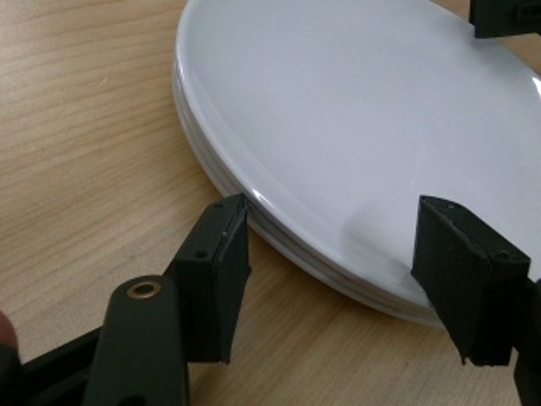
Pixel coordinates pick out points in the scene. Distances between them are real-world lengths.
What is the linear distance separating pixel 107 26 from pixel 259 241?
0.417ft

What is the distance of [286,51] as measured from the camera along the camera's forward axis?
0.177 meters

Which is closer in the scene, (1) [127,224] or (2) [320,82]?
(1) [127,224]

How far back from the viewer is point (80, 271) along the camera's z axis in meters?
0.107

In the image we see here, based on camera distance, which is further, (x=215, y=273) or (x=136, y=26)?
(x=136, y=26)

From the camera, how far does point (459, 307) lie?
0.239 feet

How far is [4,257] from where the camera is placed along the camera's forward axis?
105 millimetres

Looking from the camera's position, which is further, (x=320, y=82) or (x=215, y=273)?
(x=320, y=82)

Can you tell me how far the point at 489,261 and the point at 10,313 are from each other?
0.112 m

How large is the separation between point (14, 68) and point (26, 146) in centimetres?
3.8

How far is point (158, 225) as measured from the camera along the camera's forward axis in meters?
0.121

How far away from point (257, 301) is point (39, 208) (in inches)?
2.81

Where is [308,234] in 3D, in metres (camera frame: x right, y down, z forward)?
(0.010, 0.008, 0.094)

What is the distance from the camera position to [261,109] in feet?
0.498

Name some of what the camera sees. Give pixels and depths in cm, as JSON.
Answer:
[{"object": "plate", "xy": [399, 127], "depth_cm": 18.1}]

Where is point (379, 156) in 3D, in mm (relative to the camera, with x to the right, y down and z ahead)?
(51, -22, 166)

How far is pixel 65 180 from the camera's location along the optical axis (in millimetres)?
122

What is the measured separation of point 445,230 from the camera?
79 millimetres
